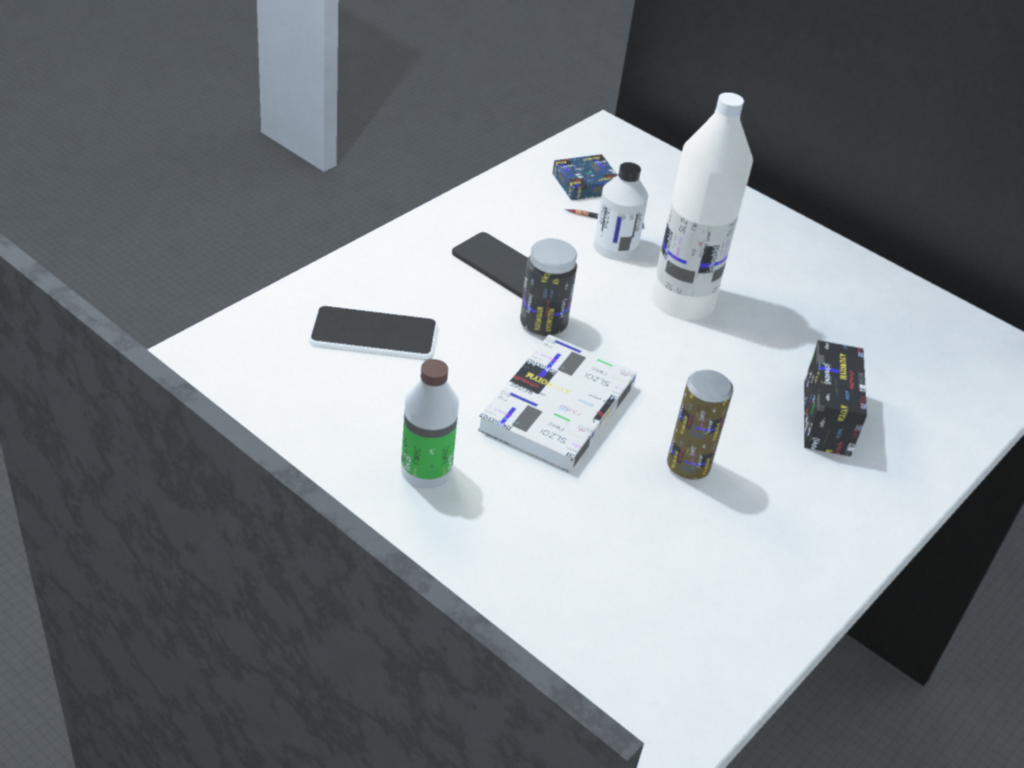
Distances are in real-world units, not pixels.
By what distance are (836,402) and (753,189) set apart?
1.847ft

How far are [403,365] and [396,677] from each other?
0.597m

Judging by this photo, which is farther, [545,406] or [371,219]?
[371,219]

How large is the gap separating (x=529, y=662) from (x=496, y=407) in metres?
0.614

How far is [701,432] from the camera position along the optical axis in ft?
4.811

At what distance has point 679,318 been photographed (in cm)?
174.6

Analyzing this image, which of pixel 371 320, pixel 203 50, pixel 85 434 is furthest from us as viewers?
pixel 203 50

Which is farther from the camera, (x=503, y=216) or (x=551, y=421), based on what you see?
(x=503, y=216)

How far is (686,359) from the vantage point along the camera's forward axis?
168.6 centimetres

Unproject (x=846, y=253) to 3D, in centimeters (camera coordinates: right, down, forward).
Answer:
(49.0, -19.1, 190.1)

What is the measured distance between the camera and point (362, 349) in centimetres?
162.9

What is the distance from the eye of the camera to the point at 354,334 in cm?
164.4

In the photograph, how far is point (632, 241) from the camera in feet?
5.956

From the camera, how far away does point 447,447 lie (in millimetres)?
1439

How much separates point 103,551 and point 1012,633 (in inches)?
68.58

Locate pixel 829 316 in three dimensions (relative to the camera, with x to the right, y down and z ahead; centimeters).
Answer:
(43.7, -9.3, 178.5)

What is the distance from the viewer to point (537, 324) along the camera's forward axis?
1.674m
